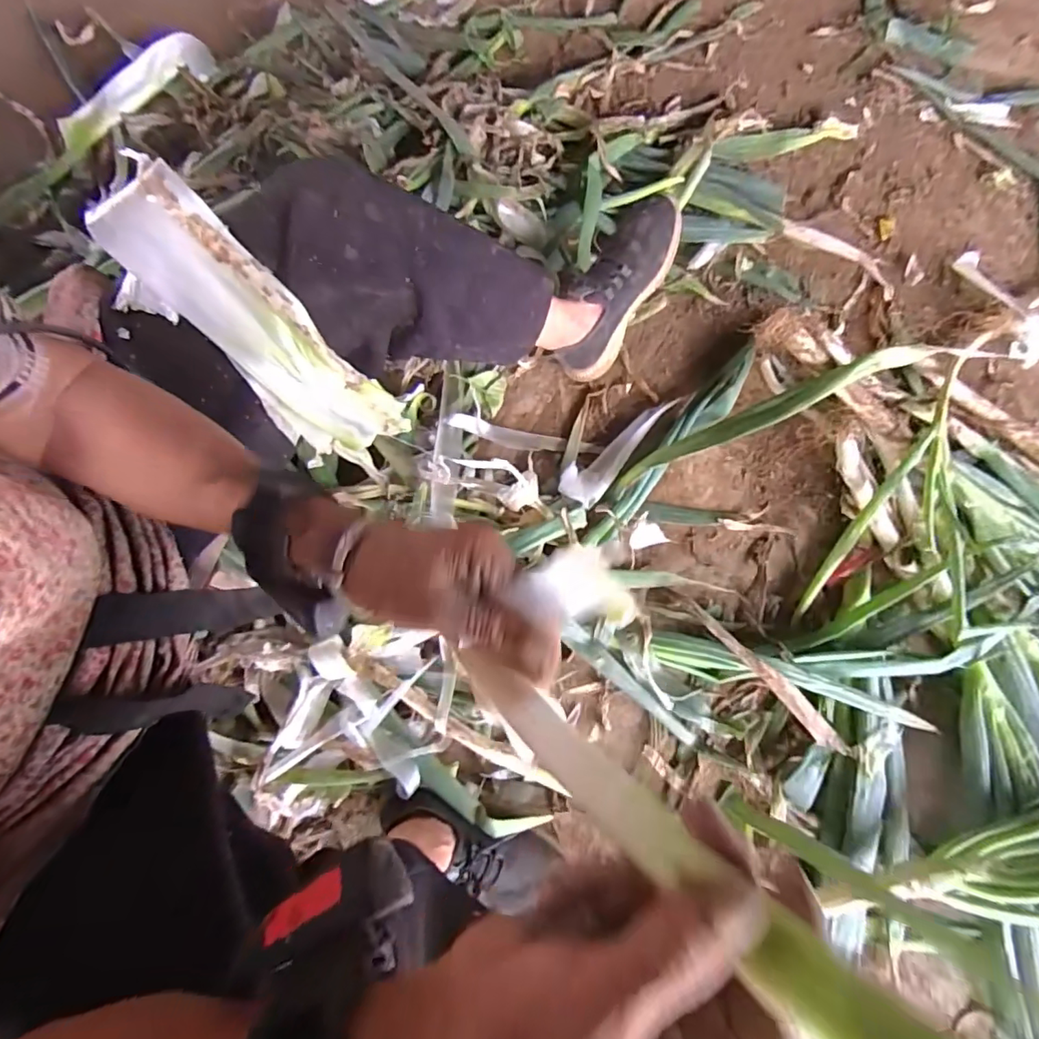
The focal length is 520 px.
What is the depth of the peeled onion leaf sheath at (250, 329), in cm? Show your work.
Edges: (106, 198), (378, 478)
Actual span: about 31.0 cm
Apparent span = sqrt((378 - 106)^2 + (478 - 198)^2) = 390 px
Distance = focal length * actual span / apparent span = 520 * 31.0 / 390 = 41.3 cm
